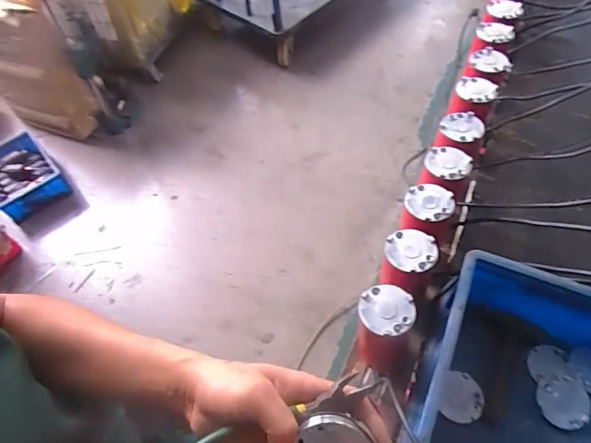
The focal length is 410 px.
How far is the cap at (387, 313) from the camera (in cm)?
57.0
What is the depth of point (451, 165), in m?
0.706
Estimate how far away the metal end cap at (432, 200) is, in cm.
67.2
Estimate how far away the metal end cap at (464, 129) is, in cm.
77.0
